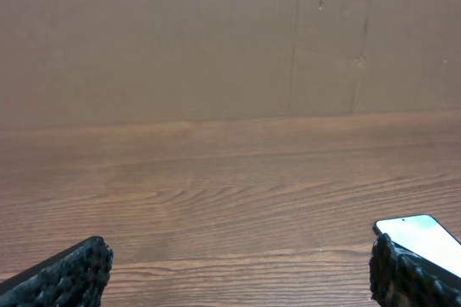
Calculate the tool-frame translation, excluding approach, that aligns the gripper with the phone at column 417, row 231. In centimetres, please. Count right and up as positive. +19.9, -14.7
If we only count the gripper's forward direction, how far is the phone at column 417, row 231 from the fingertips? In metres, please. 0.174
